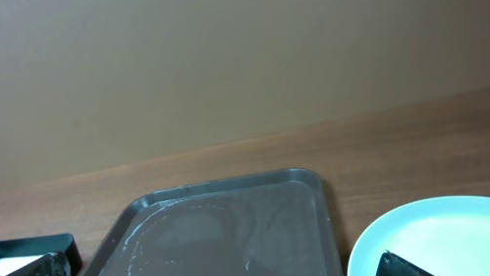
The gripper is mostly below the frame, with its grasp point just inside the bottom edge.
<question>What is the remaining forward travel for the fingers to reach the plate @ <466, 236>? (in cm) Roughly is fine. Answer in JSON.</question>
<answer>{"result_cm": 15}</answer>
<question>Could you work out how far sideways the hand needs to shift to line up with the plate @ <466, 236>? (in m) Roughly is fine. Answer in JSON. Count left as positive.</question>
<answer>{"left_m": -0.21}</answer>
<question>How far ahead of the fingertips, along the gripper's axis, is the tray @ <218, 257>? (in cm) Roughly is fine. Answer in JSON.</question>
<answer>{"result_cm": 21}</answer>
